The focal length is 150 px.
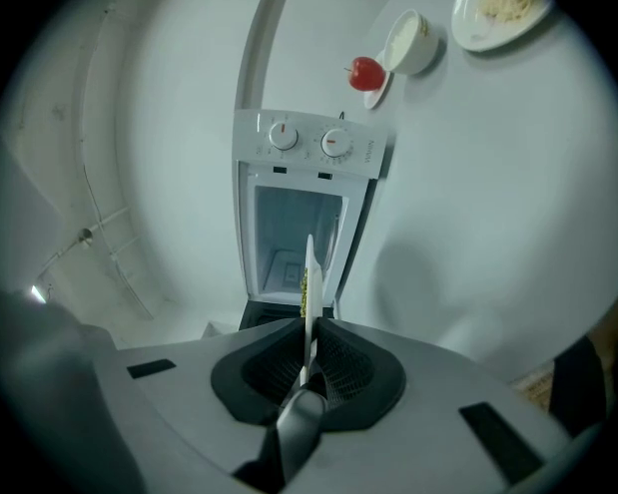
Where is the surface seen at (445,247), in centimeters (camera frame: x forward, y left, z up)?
(11.2, -12.7, -0.1)

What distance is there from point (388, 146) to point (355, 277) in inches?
10.43

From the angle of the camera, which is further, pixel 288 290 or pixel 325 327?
pixel 288 290

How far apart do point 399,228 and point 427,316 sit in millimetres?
118

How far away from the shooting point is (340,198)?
1.146ft

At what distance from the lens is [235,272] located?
167.1 cm

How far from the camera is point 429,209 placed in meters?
0.134

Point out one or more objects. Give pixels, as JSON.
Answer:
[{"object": "plate", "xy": [310, 274]}]

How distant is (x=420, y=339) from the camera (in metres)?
0.122

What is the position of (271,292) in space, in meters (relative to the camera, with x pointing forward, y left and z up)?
(0.403, 0.105, -0.127)

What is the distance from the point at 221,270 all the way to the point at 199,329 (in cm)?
110.6

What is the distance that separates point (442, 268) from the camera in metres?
0.113

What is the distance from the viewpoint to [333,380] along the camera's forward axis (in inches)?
3.17

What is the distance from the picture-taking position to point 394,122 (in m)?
0.188

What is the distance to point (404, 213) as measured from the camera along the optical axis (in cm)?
17.7

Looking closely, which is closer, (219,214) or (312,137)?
(312,137)

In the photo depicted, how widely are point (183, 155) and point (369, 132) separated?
1.554 meters

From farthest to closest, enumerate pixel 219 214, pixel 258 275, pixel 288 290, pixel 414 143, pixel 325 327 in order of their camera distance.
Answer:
pixel 219 214
pixel 288 290
pixel 258 275
pixel 414 143
pixel 325 327
